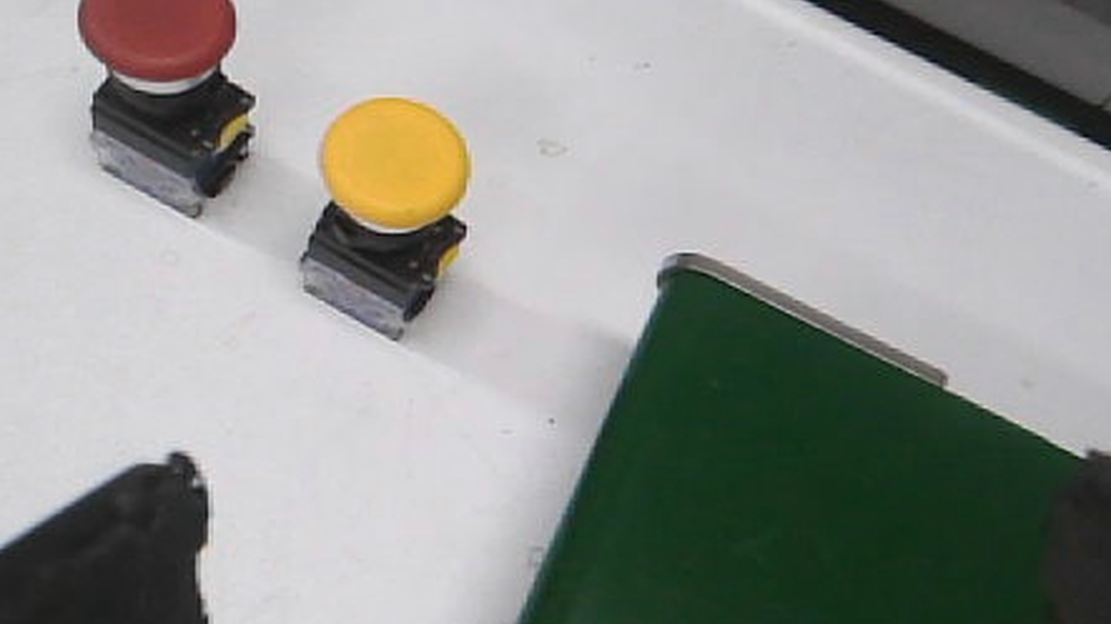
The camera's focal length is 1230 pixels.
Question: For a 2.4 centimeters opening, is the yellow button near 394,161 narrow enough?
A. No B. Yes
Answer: A.

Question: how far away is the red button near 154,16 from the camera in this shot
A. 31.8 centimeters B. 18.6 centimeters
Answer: A.

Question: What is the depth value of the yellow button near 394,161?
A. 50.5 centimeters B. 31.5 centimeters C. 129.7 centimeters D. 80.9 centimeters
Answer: B.

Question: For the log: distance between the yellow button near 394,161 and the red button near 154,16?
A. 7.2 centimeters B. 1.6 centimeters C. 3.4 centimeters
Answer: A.

